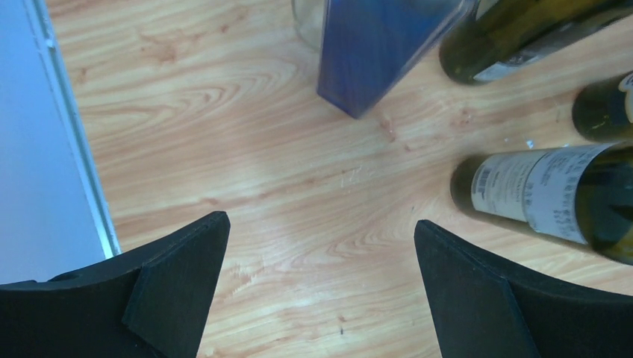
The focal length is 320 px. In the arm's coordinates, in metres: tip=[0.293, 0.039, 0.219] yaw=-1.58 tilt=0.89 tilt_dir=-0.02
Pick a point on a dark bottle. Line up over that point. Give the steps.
Dark bottle: at (603, 104)
Where the gripper would land: (318, 201)
Error right in the image: about 0.296 m
Error up in the image: about 0.108 m
Image right, in the arm's axes = (cos(yaw), sin(yaw)) = (cos(-1.58), sin(-1.58)) = (-0.009, -1.000)
Image up, in the arm's axes = (-sin(yaw), cos(yaw)) = (1.000, -0.009)
Move = error right * image right + error up * image up = 0.296 * (-0.009, -1.000) + 0.108 * (1.000, -0.009) = (0.105, -0.297) m
New position = tip + move = (0.293, 0.039) + (0.105, -0.297) = (0.398, -0.258) m
Distance to move = sqrt(0.105^2 + (-0.297)^2) = 0.315 m
Already lined up (within 0.02 m)? 0.315 >= 0.02, so no
